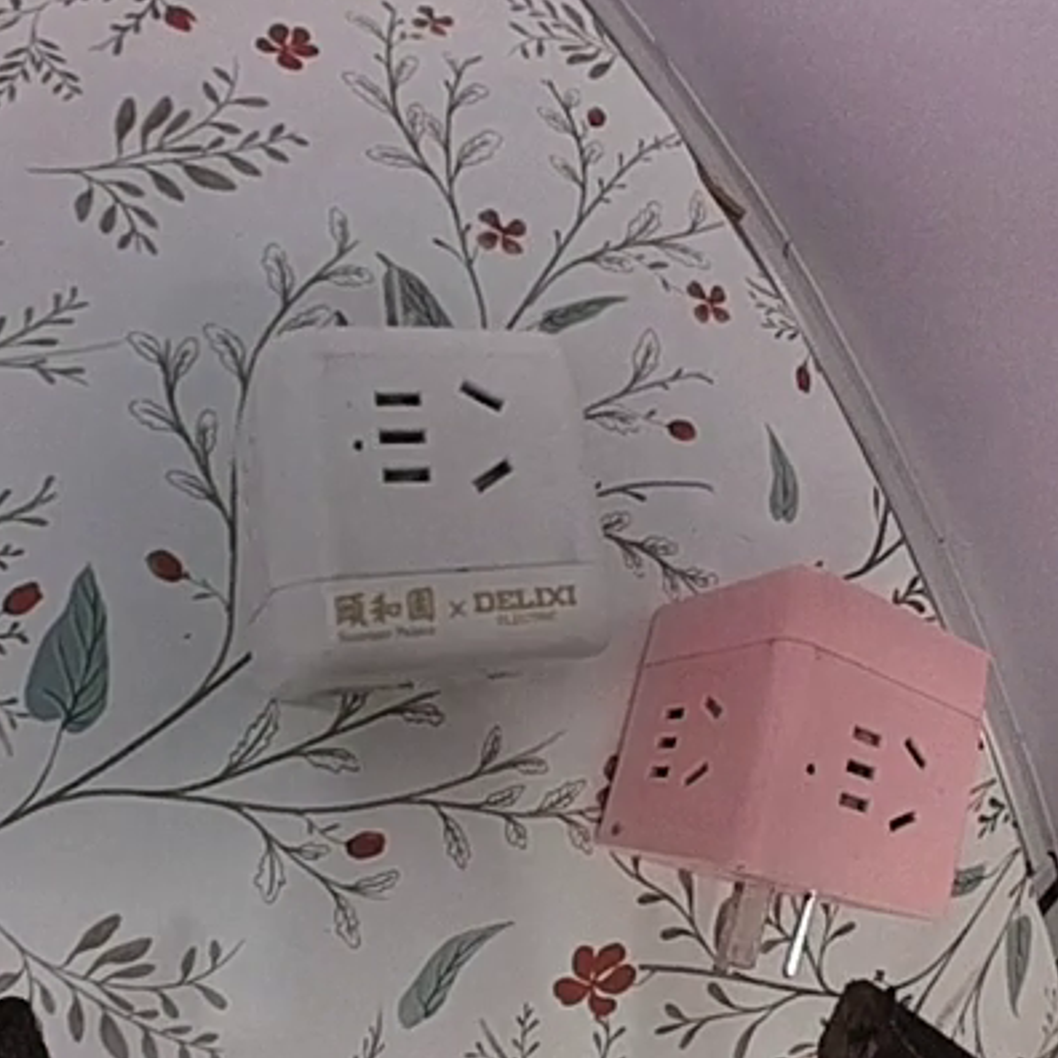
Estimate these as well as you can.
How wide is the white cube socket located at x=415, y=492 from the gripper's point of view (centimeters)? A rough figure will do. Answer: 6 centimeters, roughly.
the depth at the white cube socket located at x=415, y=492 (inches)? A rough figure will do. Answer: Close to 6 inches.
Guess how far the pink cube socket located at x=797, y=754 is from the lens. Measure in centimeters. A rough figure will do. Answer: 15 centimeters or so.
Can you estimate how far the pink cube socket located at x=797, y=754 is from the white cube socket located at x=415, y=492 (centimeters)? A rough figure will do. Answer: Looks like 8 centimeters.
